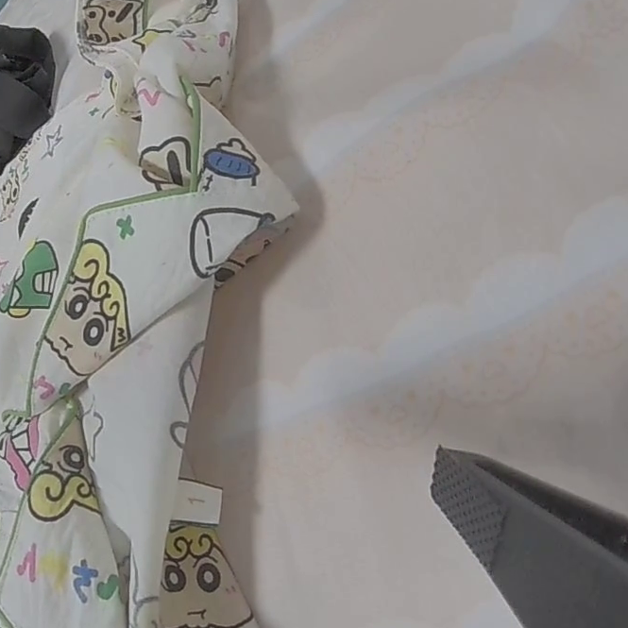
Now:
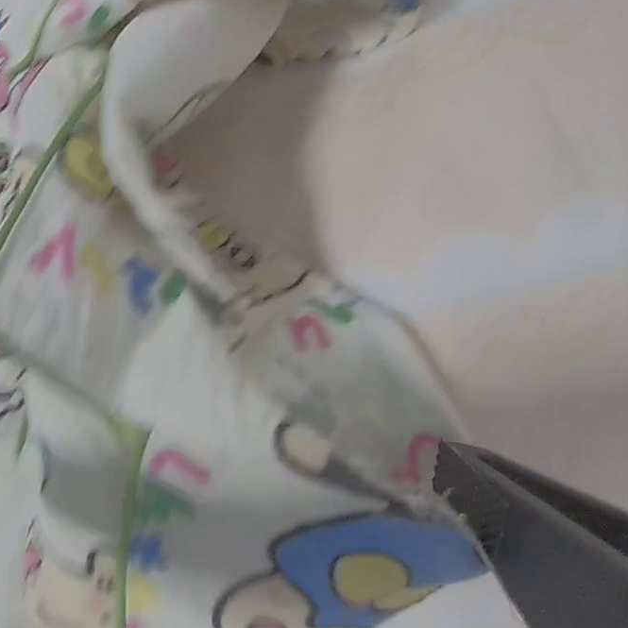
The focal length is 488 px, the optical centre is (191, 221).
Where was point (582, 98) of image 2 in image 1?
[319, 540]
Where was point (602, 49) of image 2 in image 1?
[347, 491]
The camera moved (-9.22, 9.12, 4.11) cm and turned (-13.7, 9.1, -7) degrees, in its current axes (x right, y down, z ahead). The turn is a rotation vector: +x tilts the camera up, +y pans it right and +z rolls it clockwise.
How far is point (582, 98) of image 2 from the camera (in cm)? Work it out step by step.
Same point in image 1: (319, 540)
Lens distortion: too large to triangulate
Estimated depth ≈ 10.0 cm
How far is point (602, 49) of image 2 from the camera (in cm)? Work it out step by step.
Same point in image 1: (347, 491)
Lens distortion: too large to triangulate
Estimated depth ≈ 10.0 cm
